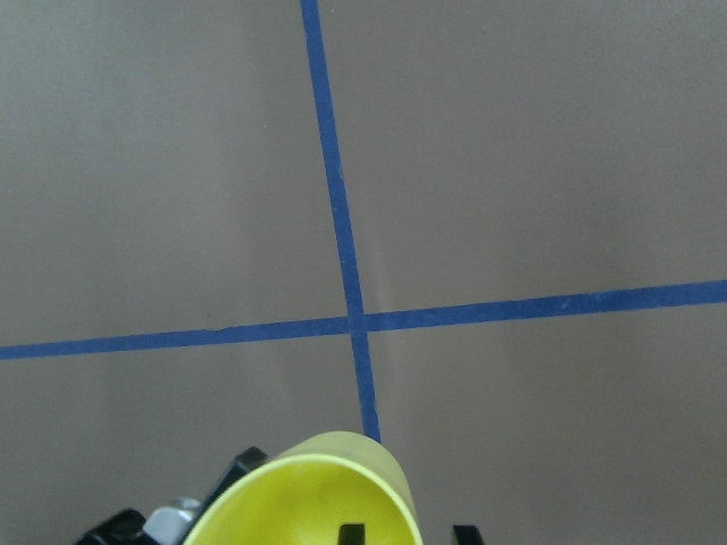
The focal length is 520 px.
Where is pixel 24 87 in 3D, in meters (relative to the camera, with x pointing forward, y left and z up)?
(0.371, 0.241, 0.130)

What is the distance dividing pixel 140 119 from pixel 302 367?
19.0 cm

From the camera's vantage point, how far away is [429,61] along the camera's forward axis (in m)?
0.271

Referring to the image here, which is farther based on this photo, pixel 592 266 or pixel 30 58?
pixel 30 58

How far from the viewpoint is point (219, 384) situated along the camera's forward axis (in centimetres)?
32.7

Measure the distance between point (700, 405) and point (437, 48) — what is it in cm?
21.2

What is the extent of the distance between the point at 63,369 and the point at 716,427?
1.308 ft

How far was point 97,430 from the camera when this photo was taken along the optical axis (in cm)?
36.6

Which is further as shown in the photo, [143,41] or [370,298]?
[143,41]

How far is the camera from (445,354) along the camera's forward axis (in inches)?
10.89

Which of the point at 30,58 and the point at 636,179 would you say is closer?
the point at 636,179

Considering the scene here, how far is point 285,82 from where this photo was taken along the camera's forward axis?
0.298 meters

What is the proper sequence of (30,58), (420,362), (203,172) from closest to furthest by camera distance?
(420,362)
(203,172)
(30,58)

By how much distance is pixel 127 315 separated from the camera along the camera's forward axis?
0.350 meters

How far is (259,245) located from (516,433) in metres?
0.176

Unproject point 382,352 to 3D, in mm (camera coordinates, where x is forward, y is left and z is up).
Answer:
(289, -10, -45)

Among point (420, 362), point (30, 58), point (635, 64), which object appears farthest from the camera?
point (30, 58)

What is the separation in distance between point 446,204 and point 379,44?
93 millimetres

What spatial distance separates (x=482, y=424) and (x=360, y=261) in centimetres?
10.7

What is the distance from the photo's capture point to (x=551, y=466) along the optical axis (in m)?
0.262

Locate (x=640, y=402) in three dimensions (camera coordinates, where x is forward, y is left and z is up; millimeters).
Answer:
(246, -130, -62)

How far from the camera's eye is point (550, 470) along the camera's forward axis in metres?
0.262

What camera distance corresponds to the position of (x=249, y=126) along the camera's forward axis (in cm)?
30.8
